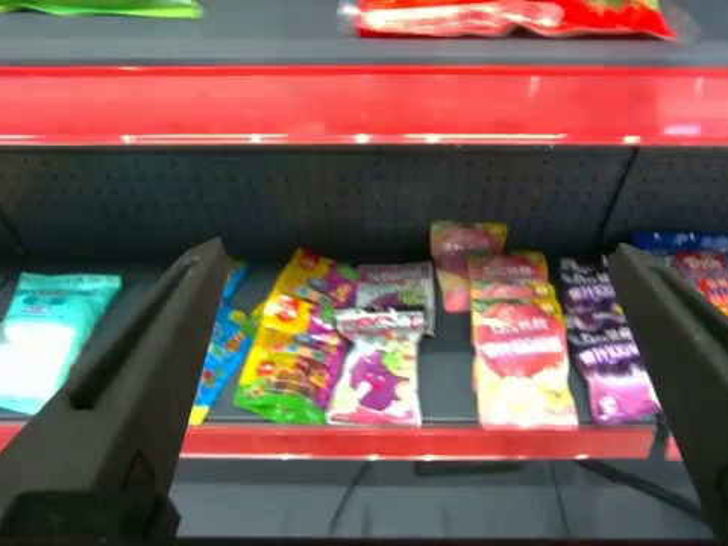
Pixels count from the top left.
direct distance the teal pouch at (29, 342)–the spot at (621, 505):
37.3 in
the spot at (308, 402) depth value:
22.1 in
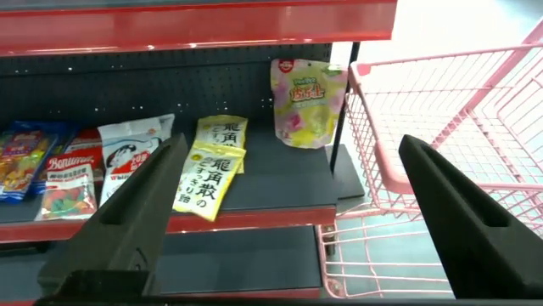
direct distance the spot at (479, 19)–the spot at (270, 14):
107.6 in
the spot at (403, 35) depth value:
83.8 in
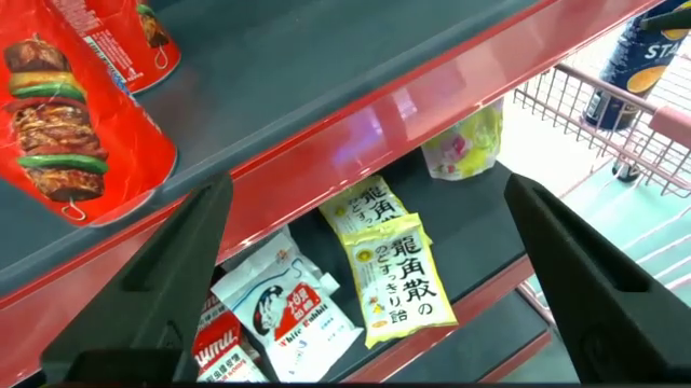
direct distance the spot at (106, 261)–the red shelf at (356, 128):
5.6 in
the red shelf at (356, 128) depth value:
7.6 in
